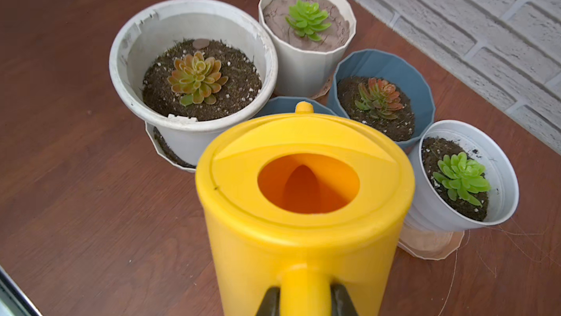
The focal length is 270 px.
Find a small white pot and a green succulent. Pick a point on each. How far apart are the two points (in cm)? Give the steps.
Small white pot: at (431, 214), depth ≈ 32.5 cm
Green succulent: at (308, 22), depth ≈ 36.9 cm
Offset across the image ≈ 28.3 cm
Depth offset = 36.9 − 32.5 = 4.4 cm
Straight-line distance = √(offset across the image² + depth offset²) = √(28.3² + 4.4²) = 28.6 cm
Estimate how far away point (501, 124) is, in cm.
54.5
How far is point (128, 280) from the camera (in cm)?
31.2
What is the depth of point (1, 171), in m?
0.33
